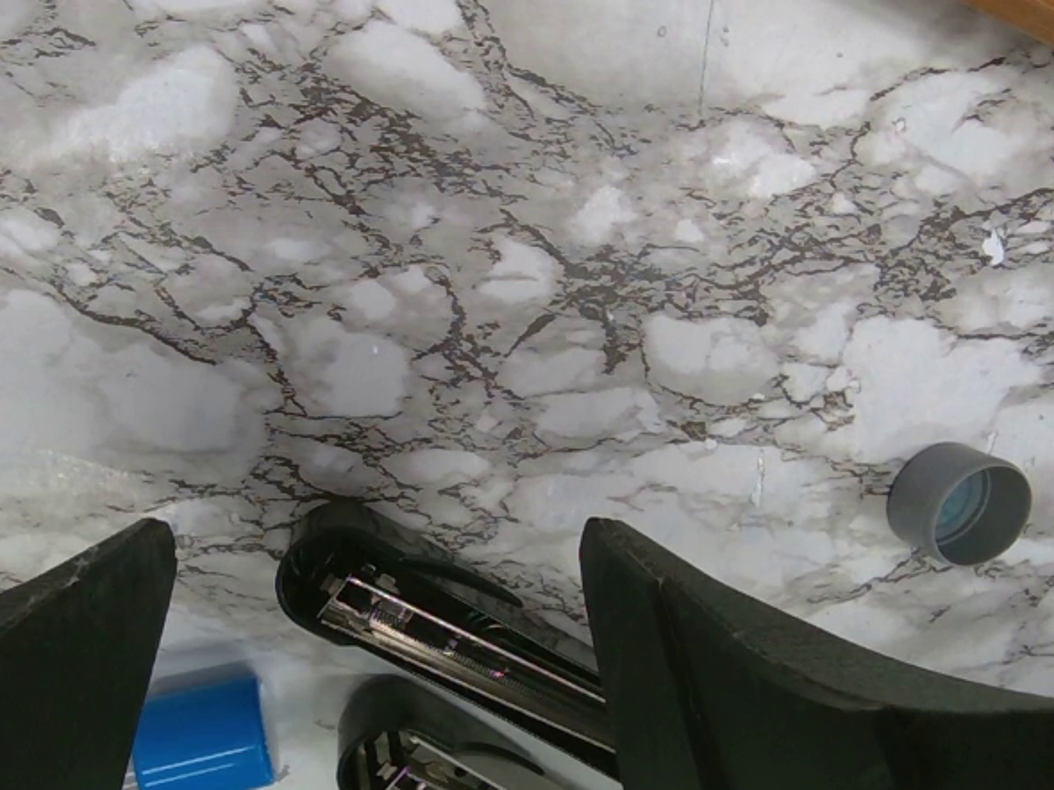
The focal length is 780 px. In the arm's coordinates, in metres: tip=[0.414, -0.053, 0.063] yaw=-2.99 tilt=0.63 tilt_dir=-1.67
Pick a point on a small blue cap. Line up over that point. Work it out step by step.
Small blue cap: at (202, 746)
Going straight down, the gripper lands at: (353, 464)
Gap right in the image ≈ -0.040 m
Gap up in the image ≈ -0.063 m
Image right, in the arm's axes = (cos(yaw), sin(yaw)) = (cos(-2.99), sin(-2.99)) = (-0.989, -0.151)
Image up, in the arm's axes = (-sin(yaw), cos(yaw)) = (0.151, -0.989)
Move = gap right × image right + gap up × image up = -0.040 × (-0.989, -0.151) + (-0.063) × (0.151, -0.989) = (0.030, 0.068) m
New position = tip + move = (0.414, -0.053) + (0.030, 0.068) = (0.444, 0.015) m
Distance to move = √(0.030² + 0.068²) = 0.074 m
Lined up to begin with (within 0.02 m)? 0.074 ≥ 0.02, so no
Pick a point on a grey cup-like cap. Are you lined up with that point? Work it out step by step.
Grey cup-like cap: at (960, 492)
Going straight down, the gripper lands at: (353, 464)
Gap right in the image ≈ 0.177 m
Gap up in the image ≈ -0.017 m
Image right, in the arm's axes = (cos(yaw), sin(yaw)) = (cos(-2.99), sin(-2.99)) = (-0.989, -0.151)
Image up, in the arm's axes = (-sin(yaw), cos(yaw)) = (0.151, -0.989)
Move = gap right × image right + gap up × image up = 0.177 × (-0.989, -0.151) + (-0.017) × (0.151, -0.989) = (-0.178, -0.010) m
New position = tip + move = (0.414, -0.053) + (-0.178, -0.010) = (0.236, -0.063) m
Distance to move = √((-0.178)² + (-0.010)²) = 0.178 m
Lined up (within 0.02 m)? 0.178 ≥ 0.02, so no
